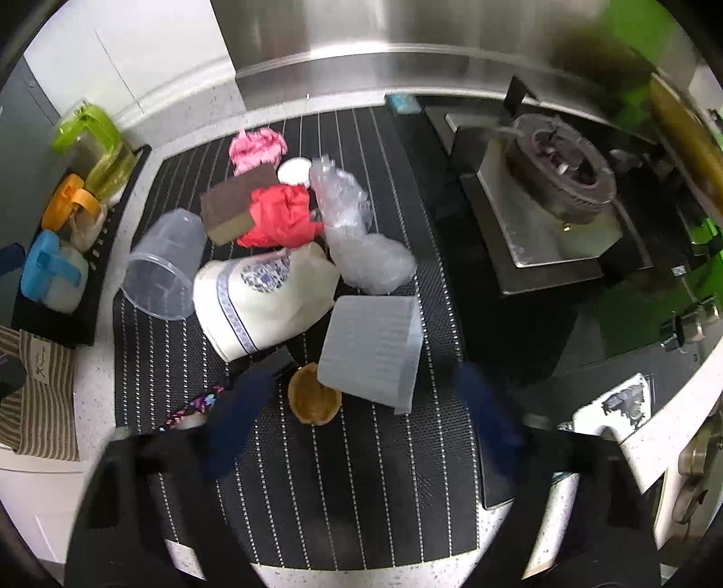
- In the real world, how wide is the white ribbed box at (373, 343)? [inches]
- 1.6 in wide.
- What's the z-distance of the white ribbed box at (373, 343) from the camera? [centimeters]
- The depth is 10.9 cm.
